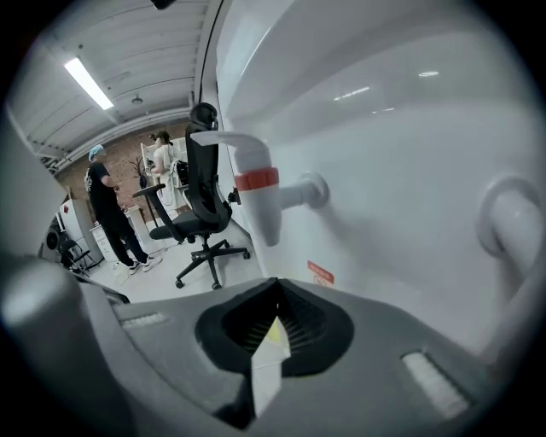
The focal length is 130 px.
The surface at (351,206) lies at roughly 7 cm from the camera.
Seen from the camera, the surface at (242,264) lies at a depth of 107 cm.
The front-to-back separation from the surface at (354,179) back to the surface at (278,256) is 9 cm.
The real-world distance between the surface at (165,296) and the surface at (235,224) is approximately 134 cm.
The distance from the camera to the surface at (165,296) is 77 cm.
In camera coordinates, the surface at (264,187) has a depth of 7 cm.
